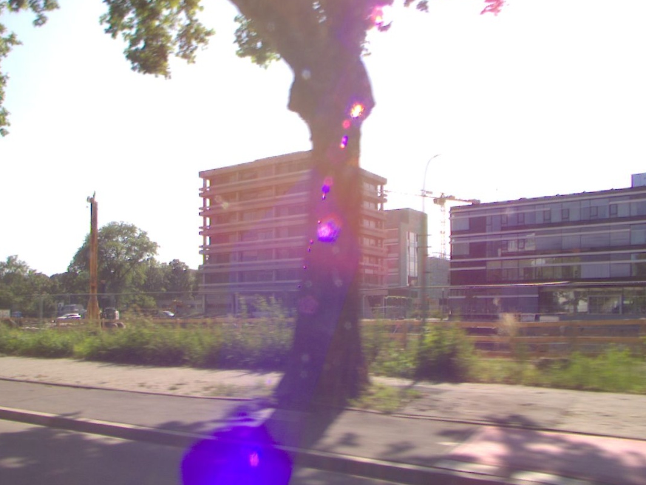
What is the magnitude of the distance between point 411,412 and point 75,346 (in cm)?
1164

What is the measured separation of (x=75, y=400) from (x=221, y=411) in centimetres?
278

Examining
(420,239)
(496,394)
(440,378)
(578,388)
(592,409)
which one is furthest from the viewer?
(420,239)

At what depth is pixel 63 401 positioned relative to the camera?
30.1 feet

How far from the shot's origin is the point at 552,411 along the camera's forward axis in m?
8.06

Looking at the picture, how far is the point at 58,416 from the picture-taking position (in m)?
8.05

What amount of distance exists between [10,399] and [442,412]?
6.98 meters

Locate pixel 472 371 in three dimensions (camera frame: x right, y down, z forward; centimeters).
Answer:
(284, 238, 1142)

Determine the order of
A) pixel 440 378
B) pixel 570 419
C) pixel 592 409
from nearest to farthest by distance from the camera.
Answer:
pixel 570 419, pixel 592 409, pixel 440 378

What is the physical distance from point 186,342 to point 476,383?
7.23 metres

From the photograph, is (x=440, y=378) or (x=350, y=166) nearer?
(x=350, y=166)

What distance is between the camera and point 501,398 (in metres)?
8.99

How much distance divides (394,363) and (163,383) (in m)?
4.55

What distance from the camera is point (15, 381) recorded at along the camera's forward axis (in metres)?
11.5

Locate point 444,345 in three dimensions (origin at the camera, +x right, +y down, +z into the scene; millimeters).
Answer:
(2419, 1990, 11972)

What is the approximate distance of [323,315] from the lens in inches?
347

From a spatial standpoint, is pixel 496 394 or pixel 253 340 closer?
pixel 496 394

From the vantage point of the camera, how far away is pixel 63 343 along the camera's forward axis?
1650cm

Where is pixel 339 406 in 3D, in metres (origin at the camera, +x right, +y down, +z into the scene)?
(0.22, 2.18, 8.08)

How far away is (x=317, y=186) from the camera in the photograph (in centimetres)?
909

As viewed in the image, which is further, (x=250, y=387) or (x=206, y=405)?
(x=250, y=387)

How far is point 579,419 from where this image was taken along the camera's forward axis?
24.6 feet

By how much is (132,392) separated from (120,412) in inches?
67.3
